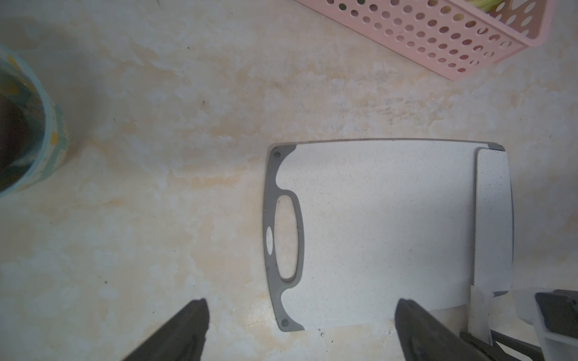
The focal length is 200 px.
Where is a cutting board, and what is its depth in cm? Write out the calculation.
Position in the image: (375, 218)
Opposite edges: (381, 139), (393, 316)
Size in the image = √((393 − 381)² + (316 − 139)²) = 177 px
Actual size ≈ 20.6 cm
Distance = focal length × actual size ÷ size in the image = 200 × 20.6 ÷ 177 = 23.3 cm
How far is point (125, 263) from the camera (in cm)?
19.9
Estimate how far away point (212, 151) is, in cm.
21.4
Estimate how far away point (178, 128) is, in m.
0.208
